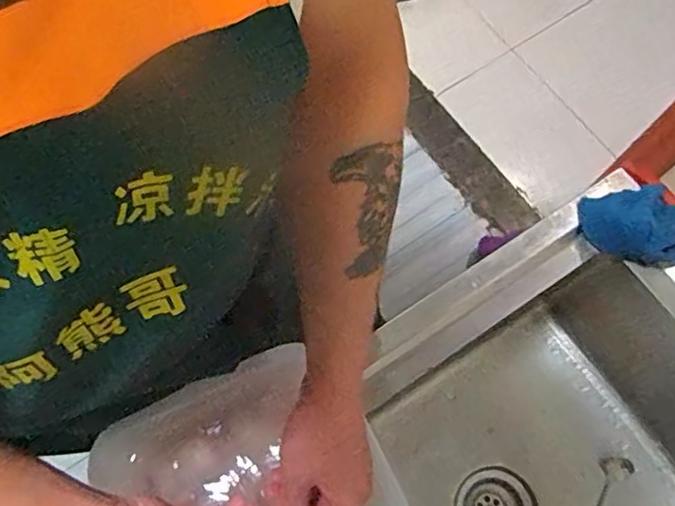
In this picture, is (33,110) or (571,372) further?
(571,372)

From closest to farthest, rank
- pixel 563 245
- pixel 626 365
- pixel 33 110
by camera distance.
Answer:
pixel 33 110 < pixel 563 245 < pixel 626 365

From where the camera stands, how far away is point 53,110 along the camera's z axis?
223 mm

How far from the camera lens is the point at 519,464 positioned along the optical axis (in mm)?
852

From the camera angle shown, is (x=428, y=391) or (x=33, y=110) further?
(x=428, y=391)

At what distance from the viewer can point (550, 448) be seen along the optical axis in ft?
2.823

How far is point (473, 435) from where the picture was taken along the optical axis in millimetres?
854

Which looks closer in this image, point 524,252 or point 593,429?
point 524,252

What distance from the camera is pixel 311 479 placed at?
46.9cm

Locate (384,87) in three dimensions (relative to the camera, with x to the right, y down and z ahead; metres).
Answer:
(0.030, -0.104, 0.373)

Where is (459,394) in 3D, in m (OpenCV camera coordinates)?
(0.178, 0.207, 0.871)

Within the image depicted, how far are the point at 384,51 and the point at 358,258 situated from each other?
0.455 ft

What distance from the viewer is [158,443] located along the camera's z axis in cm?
53.0

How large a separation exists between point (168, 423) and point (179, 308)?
0.751 ft

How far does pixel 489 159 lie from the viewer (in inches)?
62.58

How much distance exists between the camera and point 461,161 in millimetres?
1611

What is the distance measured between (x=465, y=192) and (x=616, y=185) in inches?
34.58

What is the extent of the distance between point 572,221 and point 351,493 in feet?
1.367

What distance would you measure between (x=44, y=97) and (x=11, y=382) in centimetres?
17.6

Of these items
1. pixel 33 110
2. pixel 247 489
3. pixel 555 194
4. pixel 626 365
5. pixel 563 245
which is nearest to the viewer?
pixel 33 110

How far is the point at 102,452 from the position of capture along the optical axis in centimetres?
50.0

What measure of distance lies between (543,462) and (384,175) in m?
0.633

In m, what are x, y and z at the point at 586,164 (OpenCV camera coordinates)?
(0.621, -0.221, 1.504)
